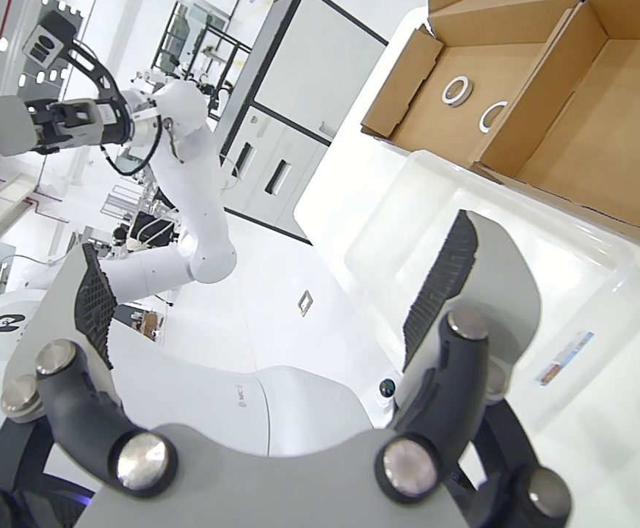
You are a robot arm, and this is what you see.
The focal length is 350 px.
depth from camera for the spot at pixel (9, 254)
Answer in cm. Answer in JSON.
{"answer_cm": 495.0}
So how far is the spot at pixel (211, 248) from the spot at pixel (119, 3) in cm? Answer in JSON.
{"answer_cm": 591.0}
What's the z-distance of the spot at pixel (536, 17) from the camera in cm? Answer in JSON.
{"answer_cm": 44.9}
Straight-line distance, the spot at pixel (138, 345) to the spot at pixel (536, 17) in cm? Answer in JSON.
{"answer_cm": 70.0}
